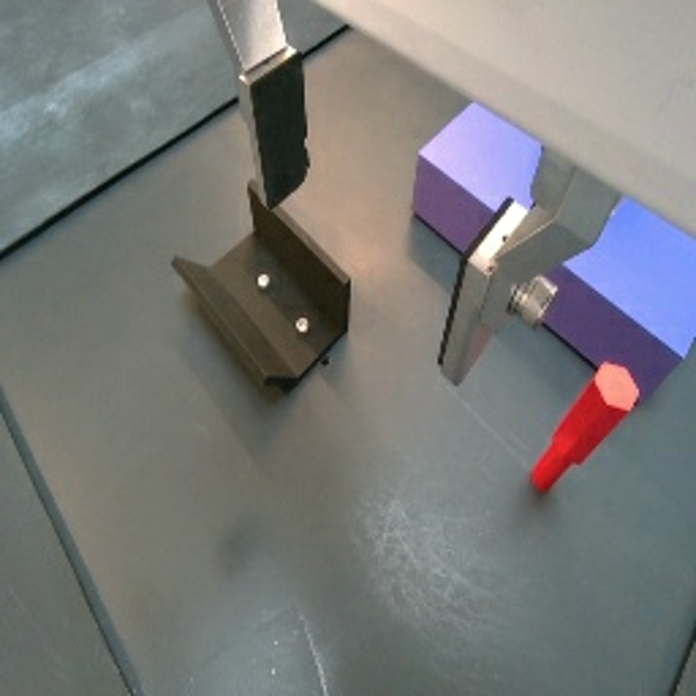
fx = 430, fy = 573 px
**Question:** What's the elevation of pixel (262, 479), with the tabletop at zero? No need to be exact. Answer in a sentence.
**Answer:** Its height is 0.00m.

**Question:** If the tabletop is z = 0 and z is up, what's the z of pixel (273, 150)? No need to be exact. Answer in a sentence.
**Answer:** Its height is 0.19m.

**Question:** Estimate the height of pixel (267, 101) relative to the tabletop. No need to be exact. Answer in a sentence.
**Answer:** It's 0.20m up.

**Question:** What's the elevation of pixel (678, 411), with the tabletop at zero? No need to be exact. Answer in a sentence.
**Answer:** It's 0.00m up.

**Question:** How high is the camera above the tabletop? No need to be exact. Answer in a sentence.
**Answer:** It's 0.29m up.

